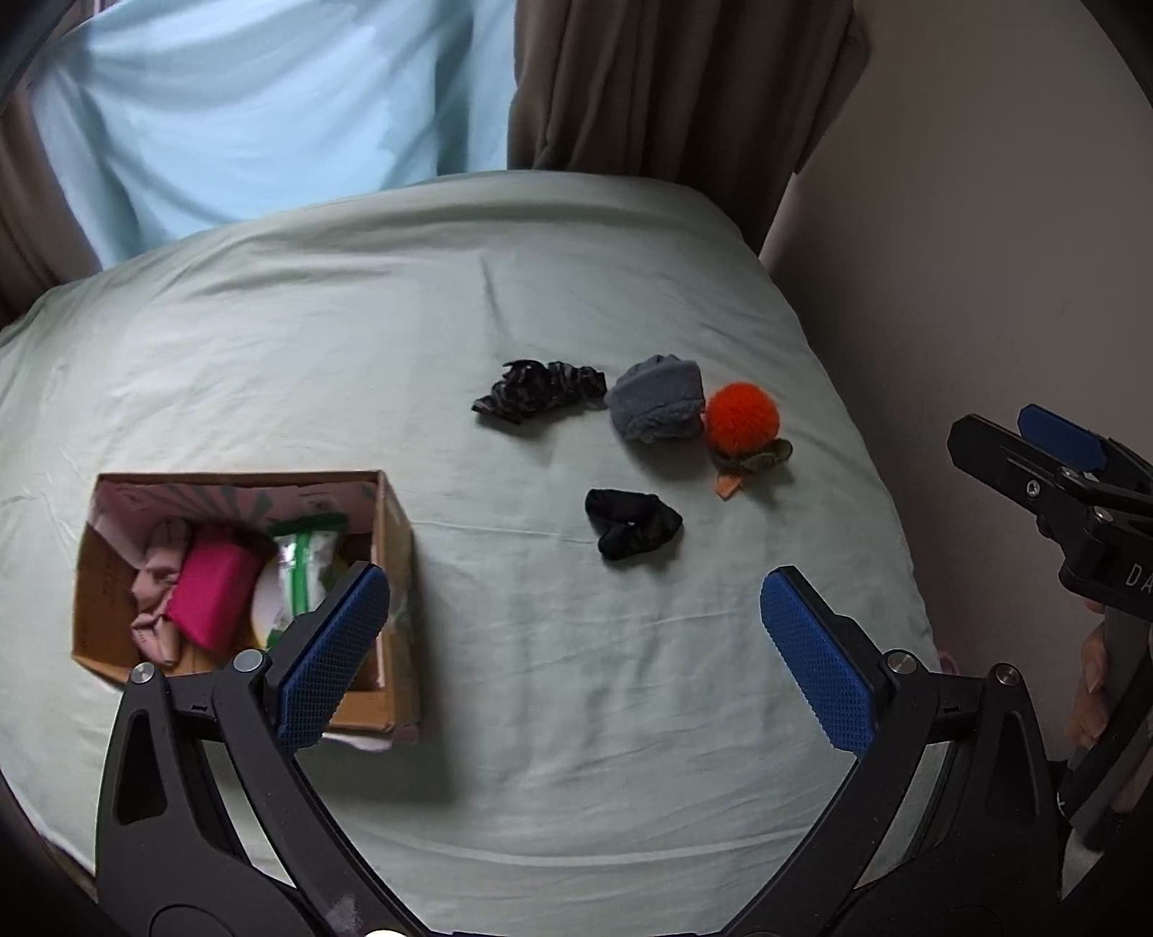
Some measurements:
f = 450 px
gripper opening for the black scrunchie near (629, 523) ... 2.3 inches
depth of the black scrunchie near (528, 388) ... 15.2 inches
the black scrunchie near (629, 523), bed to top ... 1.1 inches
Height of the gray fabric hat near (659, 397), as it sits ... 2.6 inches
